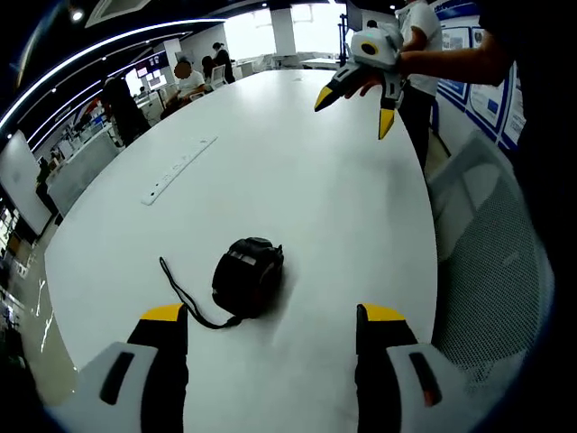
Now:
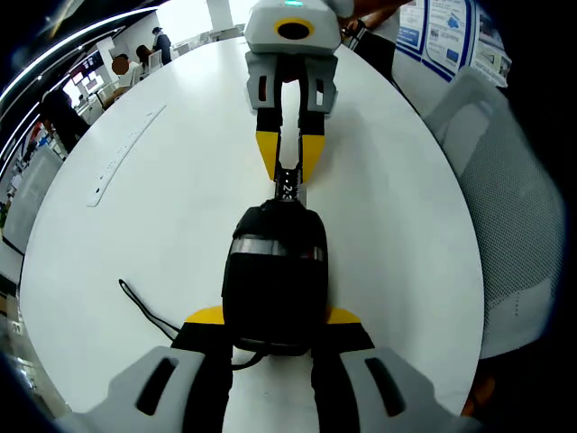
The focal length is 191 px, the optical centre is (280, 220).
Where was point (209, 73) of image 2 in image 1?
[258, 110]
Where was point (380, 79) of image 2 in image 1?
[403, 135]
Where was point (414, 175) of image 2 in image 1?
[390, 233]
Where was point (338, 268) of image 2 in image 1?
[297, 287]
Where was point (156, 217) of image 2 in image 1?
[193, 226]
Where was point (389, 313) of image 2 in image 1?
[324, 329]
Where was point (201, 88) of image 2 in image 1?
[247, 126]
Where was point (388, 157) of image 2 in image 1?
[371, 215]
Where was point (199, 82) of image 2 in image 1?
[248, 119]
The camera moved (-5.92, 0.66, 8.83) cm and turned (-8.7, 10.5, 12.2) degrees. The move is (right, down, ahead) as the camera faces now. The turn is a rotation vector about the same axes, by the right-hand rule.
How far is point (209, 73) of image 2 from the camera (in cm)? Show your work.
Match in image 1: (258, 110)
Lens distortion: too large to triangulate
Depth ≈ 44.9 cm
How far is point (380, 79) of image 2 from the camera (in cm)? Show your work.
Match in image 1: (403, 135)
Lens distortion: too large to triangulate
Depth ≈ 37.9 cm
